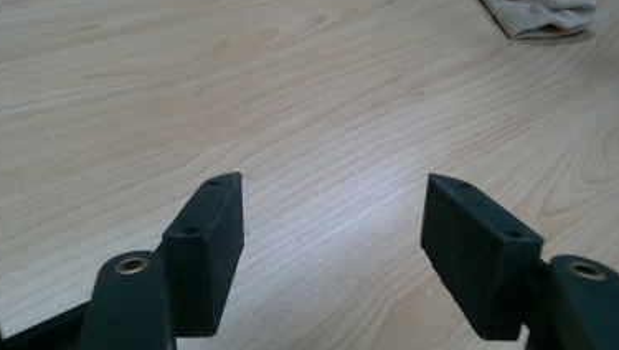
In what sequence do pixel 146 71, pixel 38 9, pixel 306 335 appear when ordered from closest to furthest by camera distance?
pixel 306 335
pixel 146 71
pixel 38 9

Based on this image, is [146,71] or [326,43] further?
[326,43]

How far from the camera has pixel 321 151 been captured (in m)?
0.207

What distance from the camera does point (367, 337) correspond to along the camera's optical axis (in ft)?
0.475

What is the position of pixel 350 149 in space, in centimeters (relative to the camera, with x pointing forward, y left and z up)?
(21.0, -2.4, 1.5)

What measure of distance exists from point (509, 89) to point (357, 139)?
137 mm

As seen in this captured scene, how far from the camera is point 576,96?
274 mm

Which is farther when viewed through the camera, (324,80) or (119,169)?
(324,80)

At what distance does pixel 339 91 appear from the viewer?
0.243 m

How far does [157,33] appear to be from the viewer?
0.262m

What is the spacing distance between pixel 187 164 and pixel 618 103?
12.26 inches

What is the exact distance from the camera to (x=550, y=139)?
0.780ft

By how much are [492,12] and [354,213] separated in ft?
0.931

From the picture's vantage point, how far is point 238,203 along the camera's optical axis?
9.8cm

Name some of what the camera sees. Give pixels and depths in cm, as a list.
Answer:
- cloth (538, 7): 34.1 cm

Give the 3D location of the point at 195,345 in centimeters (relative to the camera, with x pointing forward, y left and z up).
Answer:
(13.4, 4.4, -6.5)

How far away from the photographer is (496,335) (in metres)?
0.074
